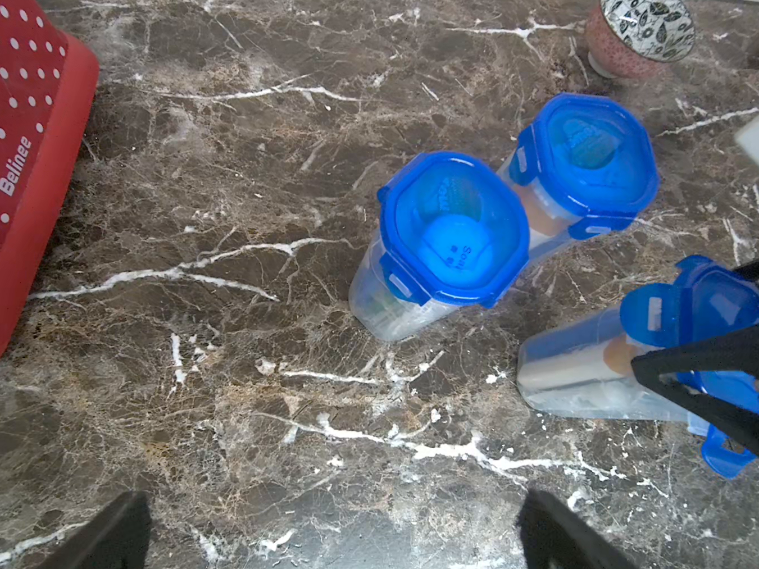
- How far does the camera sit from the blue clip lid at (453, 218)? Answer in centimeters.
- 20.6 cm
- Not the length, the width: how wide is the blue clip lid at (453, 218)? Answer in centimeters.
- 8.5 cm
